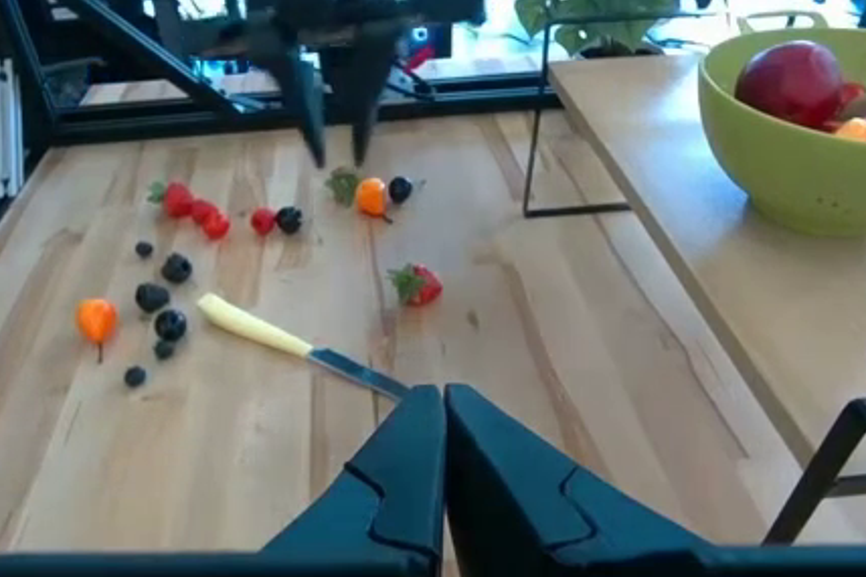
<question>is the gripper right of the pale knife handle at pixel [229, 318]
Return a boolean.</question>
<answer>True</answer>
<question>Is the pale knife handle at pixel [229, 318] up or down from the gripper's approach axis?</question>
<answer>Down</answer>
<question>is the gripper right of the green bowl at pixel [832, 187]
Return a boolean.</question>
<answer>False</answer>
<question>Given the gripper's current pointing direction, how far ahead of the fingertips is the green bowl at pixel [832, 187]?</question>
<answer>18.7 cm</answer>
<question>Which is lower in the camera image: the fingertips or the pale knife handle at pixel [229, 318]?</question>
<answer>The fingertips</answer>
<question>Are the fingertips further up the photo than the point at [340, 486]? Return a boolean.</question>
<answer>True</answer>
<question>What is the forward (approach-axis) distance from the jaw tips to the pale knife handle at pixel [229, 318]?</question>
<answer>38.1 cm</answer>
